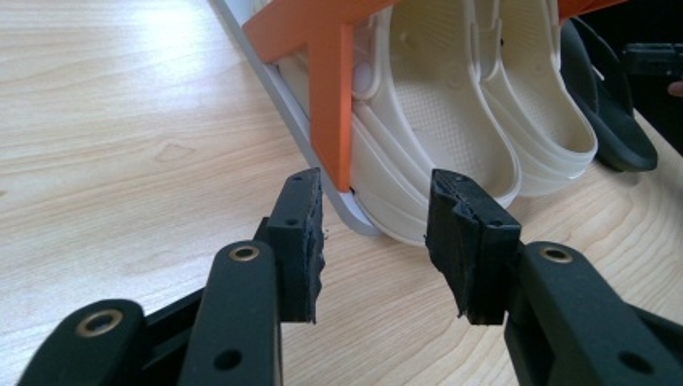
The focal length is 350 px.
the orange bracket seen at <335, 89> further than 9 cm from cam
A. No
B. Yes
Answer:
B
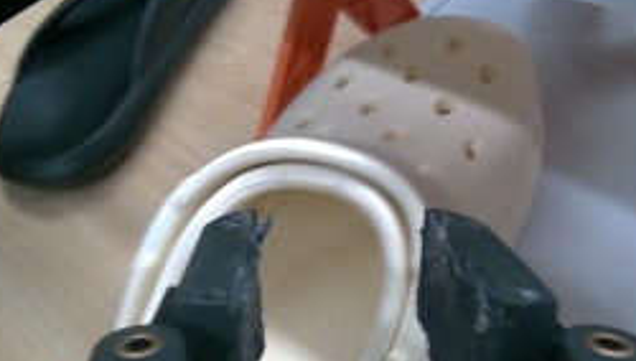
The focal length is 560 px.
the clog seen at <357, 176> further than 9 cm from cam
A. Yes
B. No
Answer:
A
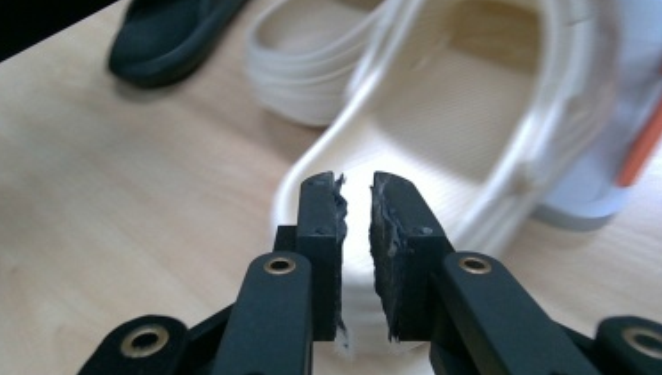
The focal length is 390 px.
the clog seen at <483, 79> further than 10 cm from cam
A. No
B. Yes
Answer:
B
